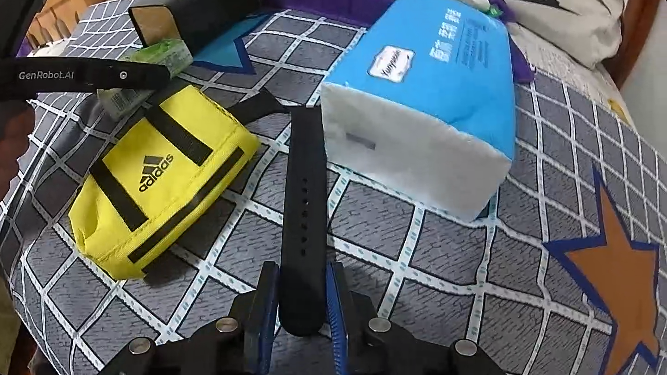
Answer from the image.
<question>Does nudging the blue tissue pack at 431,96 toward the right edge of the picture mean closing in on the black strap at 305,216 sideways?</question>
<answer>no</answer>
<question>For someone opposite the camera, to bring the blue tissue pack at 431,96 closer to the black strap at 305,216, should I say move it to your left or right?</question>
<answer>right</answer>
